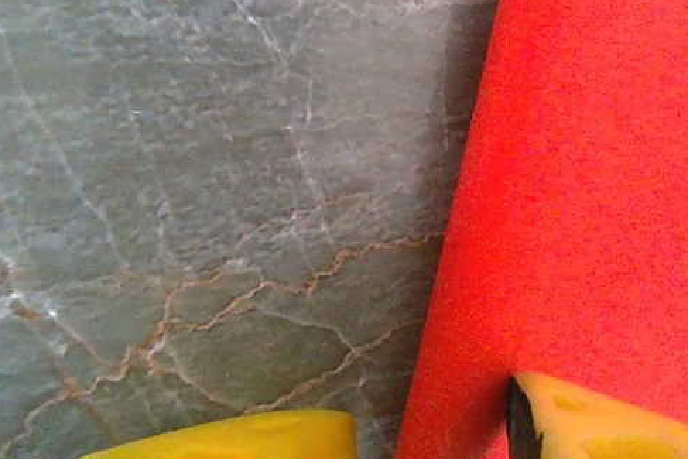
lateral delta fingertips to the red sheet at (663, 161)
I need it in cm. Use a full sentence. -> The lateral shift required before the jaws line up with the red sheet is 4.1 cm to the right.
How far is the red sheet in front of your fingers, counting only the direction they point (cm)? Use a full sentence. -> The along-axis distance from the fingertips to the red sheet works out to 1.7 cm.
How much should the hand move up or down, in its own frame, to line up with the red sheet (cm)? Use a full sentence. -> Seen from the wrist camera, the red sheet sits off the gripper axis vertically, at 3.7 cm up.
